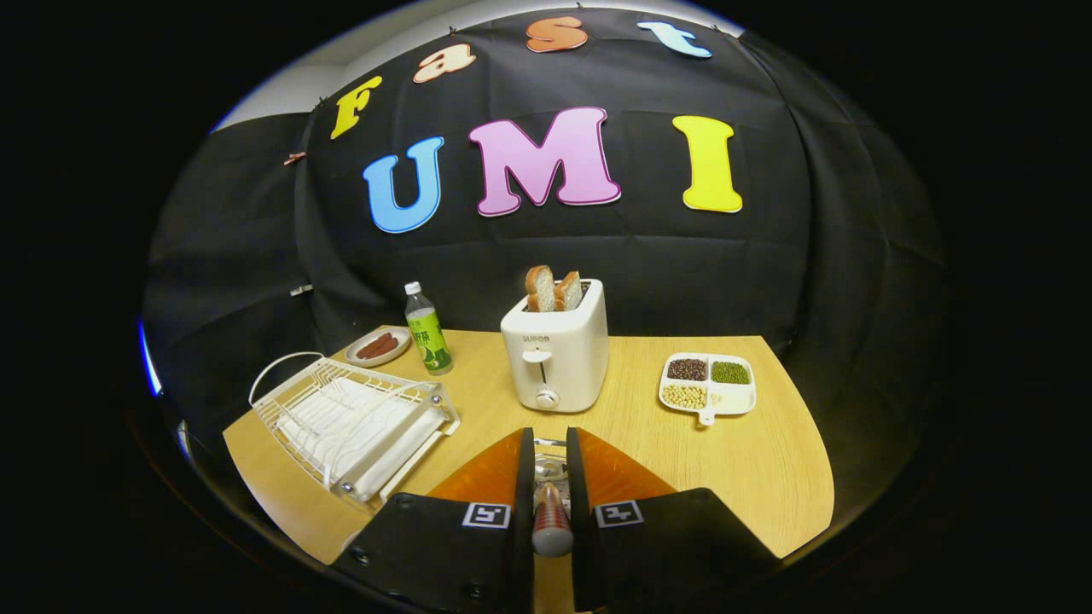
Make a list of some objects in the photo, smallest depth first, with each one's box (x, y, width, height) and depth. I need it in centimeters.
1. white divided plate: [659, 352, 98, 74]; 34.7 cm
2. white toaster: [501, 279, 107, 134]; 35.3 cm
3. bread slice: [527, 292, 37, 20]; 41.0 cm
4. bread slice: [555, 270, 28, 40]; 41.1 cm
5. bread slice: [525, 265, 30, 32]; 41.4 cm
6. green plastic bottle: [404, 281, 49, 94]; 48.7 cm
7. yellow foam letter: [672, 116, 70, 96]; 51.1 cm
8. pink foam letter: [468, 107, 153, 110]; 51.6 cm
9. blue foam letter: [363, 136, 81, 98]; 67.9 cm

